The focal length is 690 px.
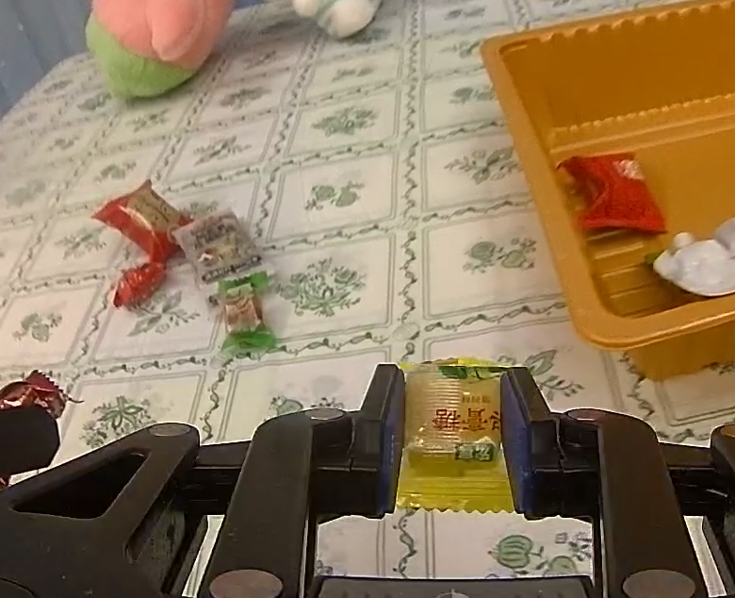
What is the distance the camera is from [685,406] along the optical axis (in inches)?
10.47

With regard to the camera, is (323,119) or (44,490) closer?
(44,490)

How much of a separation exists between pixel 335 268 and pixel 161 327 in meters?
0.11

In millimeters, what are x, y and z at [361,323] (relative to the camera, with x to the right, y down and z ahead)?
(-3, 12, 357)

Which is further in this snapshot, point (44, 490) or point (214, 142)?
point (214, 142)

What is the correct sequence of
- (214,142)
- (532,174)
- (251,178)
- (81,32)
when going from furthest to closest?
(81,32) > (214,142) > (251,178) > (532,174)

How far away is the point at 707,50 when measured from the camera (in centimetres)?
40.2

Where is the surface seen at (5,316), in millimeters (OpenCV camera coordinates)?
(-253, 18, 447)

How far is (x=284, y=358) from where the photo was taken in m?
0.35

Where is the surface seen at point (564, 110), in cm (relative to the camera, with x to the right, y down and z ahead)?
(12.5, -11.9, 42.7)

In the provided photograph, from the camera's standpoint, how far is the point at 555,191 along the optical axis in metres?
0.29

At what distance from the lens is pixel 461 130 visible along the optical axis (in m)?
0.46

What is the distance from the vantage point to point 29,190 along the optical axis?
22.62 inches

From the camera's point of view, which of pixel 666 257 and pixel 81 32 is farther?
pixel 81 32

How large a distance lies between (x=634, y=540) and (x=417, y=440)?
67 mm

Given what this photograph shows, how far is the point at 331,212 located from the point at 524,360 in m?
0.17

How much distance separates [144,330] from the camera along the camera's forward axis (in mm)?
398

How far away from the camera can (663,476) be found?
0.08m

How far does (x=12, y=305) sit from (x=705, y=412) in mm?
434

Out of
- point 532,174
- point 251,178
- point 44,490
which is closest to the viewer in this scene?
point 44,490

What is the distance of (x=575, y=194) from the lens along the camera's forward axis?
0.37 m

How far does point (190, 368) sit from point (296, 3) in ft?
1.27

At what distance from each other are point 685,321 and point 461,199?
207mm
